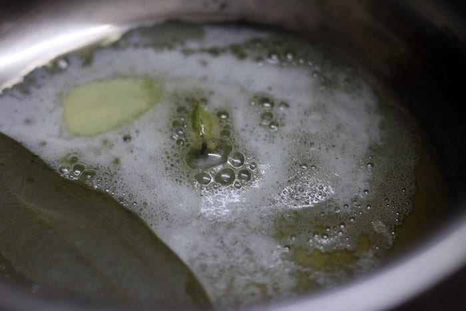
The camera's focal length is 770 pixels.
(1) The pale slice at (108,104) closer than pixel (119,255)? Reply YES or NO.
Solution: NO
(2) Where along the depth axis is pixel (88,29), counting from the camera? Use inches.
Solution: 8.2 inches
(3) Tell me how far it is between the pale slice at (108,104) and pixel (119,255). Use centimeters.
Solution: 4.4 centimeters
